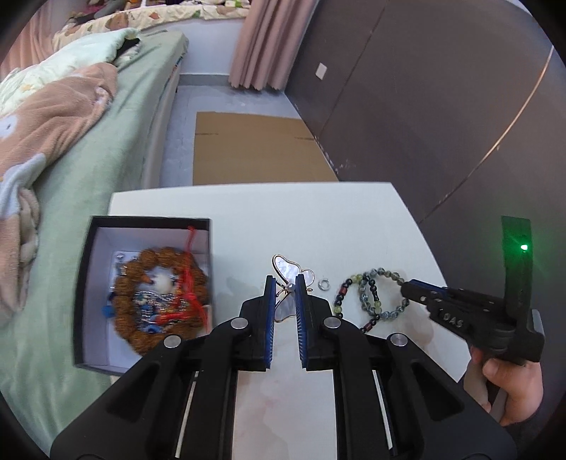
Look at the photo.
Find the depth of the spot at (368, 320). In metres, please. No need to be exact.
around 0.21 metres

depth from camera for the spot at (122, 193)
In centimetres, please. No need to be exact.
around 20 centimetres

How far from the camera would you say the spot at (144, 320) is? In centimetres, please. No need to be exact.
around 14 centimetres

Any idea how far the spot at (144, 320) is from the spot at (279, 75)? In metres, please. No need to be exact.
around 1.68 metres

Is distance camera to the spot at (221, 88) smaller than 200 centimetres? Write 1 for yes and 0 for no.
1

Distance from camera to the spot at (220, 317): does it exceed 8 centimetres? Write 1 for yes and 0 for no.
1

